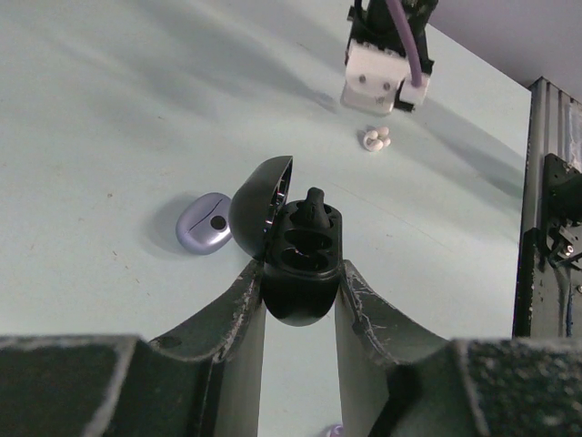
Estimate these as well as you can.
What depth would a depth sensor at the camera report for the spot at pixel 501,306?
461 mm, roughly.
Distance, the spot at pixel 474,249 to the spot at pixel 49,69?
About 520 mm apart.
Range to the spot at pixel 68,329?
Roughly 310 mm.
